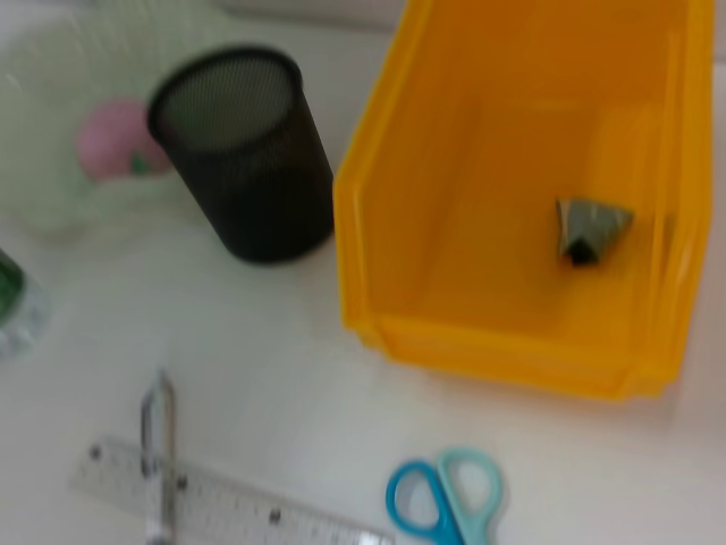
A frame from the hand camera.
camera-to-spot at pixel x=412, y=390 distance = 13.8 in.
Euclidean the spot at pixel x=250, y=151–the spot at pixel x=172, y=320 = 4.9 in.
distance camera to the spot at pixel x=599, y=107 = 17.1 in.
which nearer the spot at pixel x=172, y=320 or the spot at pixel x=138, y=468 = The spot at pixel x=138, y=468.
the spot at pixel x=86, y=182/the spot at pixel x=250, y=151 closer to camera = The spot at pixel x=250, y=151.
